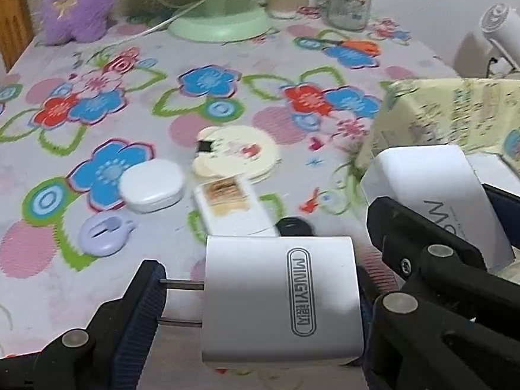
[request] Suppose you tipped the photo onto its side so its top edge faced right. Which of the cream round disc or the white MINGYI charger would sit nearer the right edge?
[reply] the cream round disc
[request] A helper must lay a rope straight from the camera to one object. Which requires the longest rope, the white MINGYI charger or the white card-like pack?
[reply] the white card-like pack
